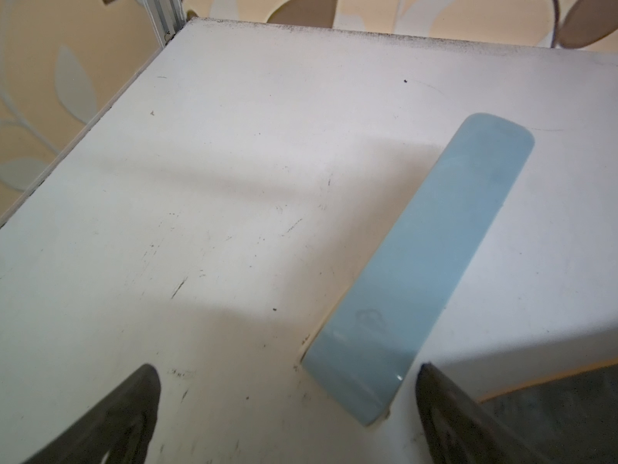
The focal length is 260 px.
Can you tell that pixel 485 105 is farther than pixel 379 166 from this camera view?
Yes

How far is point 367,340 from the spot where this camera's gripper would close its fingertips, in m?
0.032

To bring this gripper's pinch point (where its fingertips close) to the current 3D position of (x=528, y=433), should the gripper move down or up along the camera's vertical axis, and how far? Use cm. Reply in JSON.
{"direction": "down", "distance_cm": 2.5}

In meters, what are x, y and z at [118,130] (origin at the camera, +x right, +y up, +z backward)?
(-0.175, 0.087, -0.223)

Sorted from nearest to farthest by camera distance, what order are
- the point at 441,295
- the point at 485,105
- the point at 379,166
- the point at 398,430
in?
1. the point at 441,295
2. the point at 398,430
3. the point at 379,166
4. the point at 485,105

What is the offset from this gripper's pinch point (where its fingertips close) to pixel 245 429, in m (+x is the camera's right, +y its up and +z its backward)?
(-0.022, -0.037, -0.027)

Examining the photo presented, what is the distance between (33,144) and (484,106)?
444 mm

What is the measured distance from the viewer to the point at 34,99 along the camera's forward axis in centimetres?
23.4

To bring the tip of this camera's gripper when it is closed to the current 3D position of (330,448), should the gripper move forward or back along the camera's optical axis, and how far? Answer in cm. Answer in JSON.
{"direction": "forward", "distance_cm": 2.6}

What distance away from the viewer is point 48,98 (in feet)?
0.807

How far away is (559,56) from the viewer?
1.009 feet

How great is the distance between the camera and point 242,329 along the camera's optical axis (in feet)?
0.470

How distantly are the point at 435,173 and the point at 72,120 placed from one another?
14.60 inches

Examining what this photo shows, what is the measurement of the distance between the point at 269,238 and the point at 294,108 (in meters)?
0.137

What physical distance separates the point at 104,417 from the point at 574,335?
0.216 m

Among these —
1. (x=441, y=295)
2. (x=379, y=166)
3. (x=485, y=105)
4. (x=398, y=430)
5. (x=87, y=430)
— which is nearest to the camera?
(x=87, y=430)

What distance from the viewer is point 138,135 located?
0.221 metres

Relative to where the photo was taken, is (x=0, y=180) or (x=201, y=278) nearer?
(x=201, y=278)

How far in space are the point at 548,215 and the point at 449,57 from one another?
202mm

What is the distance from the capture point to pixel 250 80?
0.270m

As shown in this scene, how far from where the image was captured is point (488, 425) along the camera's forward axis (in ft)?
0.228

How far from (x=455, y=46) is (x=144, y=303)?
39.6 cm

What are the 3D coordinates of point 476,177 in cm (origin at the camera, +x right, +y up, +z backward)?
(7.5, 2.3, -12.3)

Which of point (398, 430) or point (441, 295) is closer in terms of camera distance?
point (441, 295)

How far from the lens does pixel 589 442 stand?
0.113 metres

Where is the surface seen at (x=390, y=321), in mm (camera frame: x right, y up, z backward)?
(30, -31, -100)

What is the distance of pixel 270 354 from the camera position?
138 millimetres
